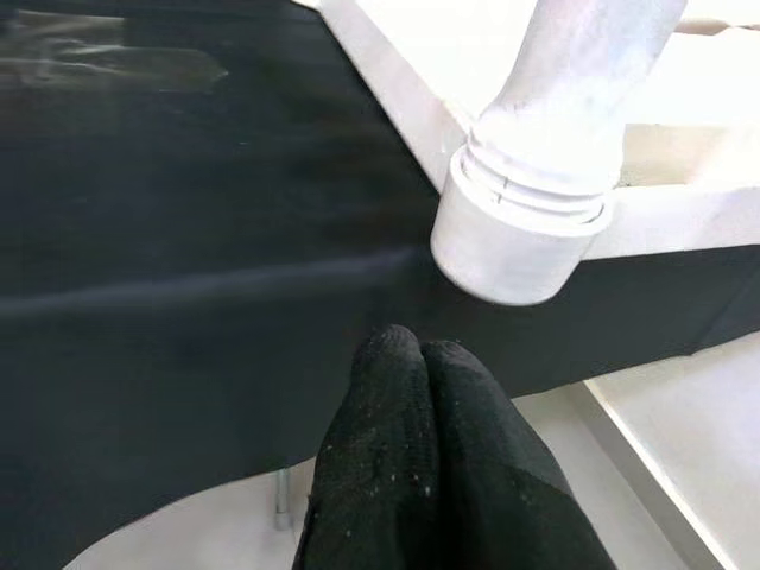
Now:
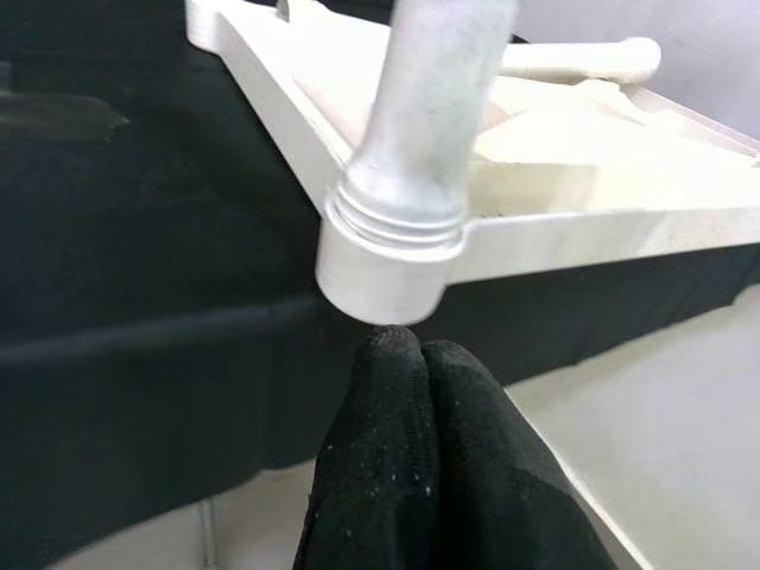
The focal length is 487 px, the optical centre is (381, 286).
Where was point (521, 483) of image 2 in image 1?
on the gripper
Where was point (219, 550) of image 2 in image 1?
[294, 498]
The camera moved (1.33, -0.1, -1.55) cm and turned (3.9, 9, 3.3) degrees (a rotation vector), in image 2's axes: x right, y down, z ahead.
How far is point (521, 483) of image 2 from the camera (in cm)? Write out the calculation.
Same point in image 1: it moves with the camera, so can't triangulate
Estimated depth ≈ 6.0 cm
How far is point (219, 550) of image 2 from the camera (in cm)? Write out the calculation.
Same point in image 1: (294, 498)
Lens distortion: small
With the camera's turn undone = (294, 498) rotated by (-3.9, -9, -3.3) degrees = (222, 556)
Shift in y = 556 − 550 = 6 px, too small to triangulate
Estimated depth ≈ 80.3 cm
